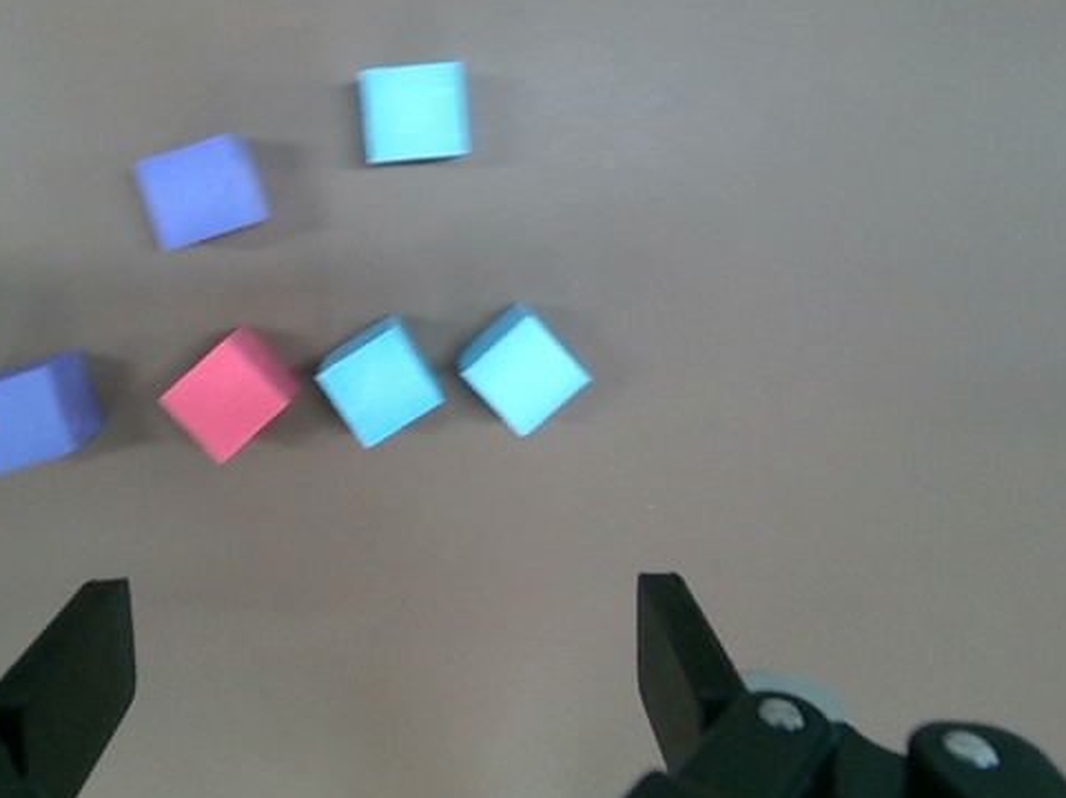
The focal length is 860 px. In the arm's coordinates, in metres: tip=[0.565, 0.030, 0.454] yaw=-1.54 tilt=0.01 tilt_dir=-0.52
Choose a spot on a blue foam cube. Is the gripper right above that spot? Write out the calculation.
Blue foam cube: at (380, 384)
Going straight down, the gripper lands at: (417, 294)
Gap right in the image ≈ -0.025 m
Gap up in the image ≈ -0.052 m
Image right, in the arm's axes = (cos(yaw), sin(yaw)) = (cos(-1.54), sin(-1.54)) = (0.031, -1.000)
Image up, in the arm's axes = (-sin(yaw), cos(yaw)) = (1.000, 0.031)
Move = gap right × image right + gap up × image up = -0.025 × (0.031, -1.000) + (-0.052) × (1.000, 0.031) = (-0.053, 0.023) m
New position = tip + move = (0.565, 0.030) + (-0.053, 0.023) = (0.512, 0.053) m
Distance to move = √((-0.053)² + 0.023²) = 0.058 m
Lined up (within 0.02 m)? 0.058 ≥ 0.02, so no
